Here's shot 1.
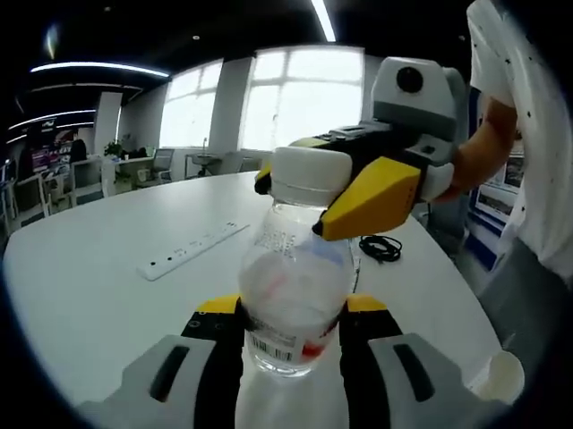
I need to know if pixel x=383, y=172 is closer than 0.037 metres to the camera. No.
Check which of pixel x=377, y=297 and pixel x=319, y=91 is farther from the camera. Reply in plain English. Pixel x=319, y=91 lies farther out.
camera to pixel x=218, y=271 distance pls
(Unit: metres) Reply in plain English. 0.27 metres, roughly.
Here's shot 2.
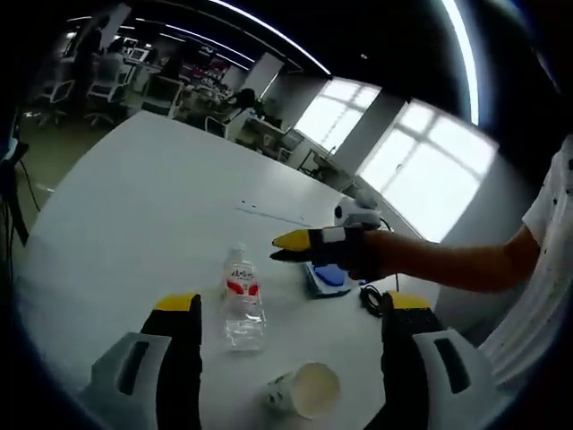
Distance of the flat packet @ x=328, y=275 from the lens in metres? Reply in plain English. Looks like 0.45 metres.
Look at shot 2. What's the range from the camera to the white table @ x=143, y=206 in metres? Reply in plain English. I'd say 0.28 metres.
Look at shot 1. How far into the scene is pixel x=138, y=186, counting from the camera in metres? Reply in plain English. Approximately 2.27 metres.
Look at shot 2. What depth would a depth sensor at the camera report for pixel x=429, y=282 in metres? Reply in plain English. 1.13 metres from the camera.
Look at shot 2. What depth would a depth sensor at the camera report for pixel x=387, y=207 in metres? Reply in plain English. Close to 2.45 metres.
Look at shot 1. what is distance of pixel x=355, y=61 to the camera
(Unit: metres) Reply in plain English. Around 1.89 metres.
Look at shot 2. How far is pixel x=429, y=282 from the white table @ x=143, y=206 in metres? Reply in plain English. I get 1.71 metres.
